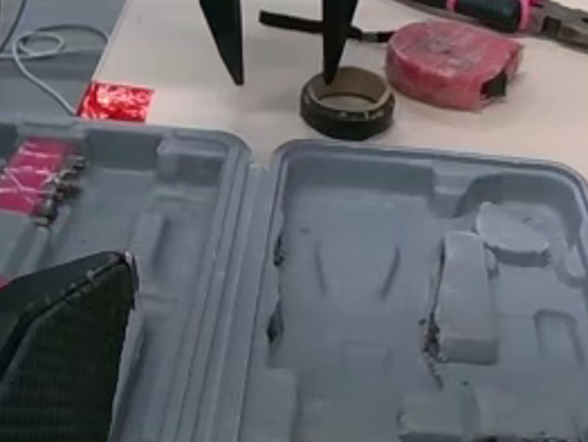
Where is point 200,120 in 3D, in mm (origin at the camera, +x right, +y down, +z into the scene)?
(-40, -43, 380)

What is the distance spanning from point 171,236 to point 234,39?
10.9 cm

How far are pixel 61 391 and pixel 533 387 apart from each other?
19.5 centimetres

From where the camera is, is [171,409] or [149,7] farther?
[149,7]

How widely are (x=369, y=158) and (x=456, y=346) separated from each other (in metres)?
0.10

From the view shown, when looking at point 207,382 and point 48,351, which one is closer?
point 48,351

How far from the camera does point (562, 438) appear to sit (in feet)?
0.76

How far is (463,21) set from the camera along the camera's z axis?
1.523 feet

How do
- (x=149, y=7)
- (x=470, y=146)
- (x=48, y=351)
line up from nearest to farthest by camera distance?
(x=48, y=351)
(x=470, y=146)
(x=149, y=7)

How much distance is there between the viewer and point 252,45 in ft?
1.43

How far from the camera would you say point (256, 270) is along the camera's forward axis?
0.29 metres

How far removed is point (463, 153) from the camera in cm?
32.8

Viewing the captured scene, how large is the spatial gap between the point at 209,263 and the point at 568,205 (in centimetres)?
13.2

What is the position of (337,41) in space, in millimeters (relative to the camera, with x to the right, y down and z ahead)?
(19, -76, 375)

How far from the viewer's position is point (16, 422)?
0.229 feet

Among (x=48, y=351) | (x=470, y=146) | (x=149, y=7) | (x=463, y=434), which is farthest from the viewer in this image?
(x=149, y=7)

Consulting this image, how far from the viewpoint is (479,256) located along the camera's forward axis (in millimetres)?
290

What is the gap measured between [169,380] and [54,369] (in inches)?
6.84

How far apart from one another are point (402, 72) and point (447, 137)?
4.5 centimetres

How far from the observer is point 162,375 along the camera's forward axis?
250 mm

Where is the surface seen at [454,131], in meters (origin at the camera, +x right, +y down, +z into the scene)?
(0.069, -0.038, 0.376)

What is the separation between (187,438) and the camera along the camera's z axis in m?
0.23
